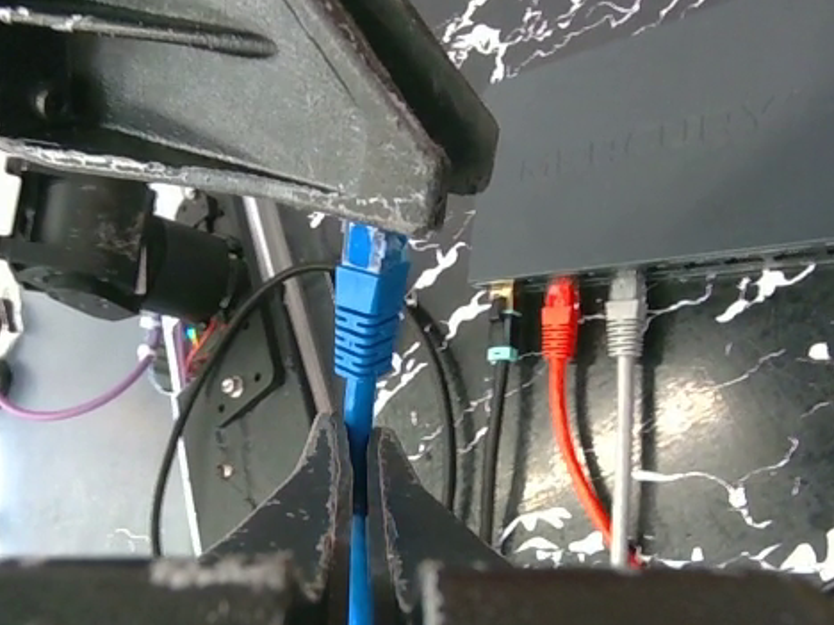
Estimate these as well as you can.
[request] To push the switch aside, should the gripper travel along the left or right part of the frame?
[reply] Right.
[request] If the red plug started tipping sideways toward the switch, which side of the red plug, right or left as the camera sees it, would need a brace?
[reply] Right.
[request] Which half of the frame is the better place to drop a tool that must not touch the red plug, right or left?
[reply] Left.
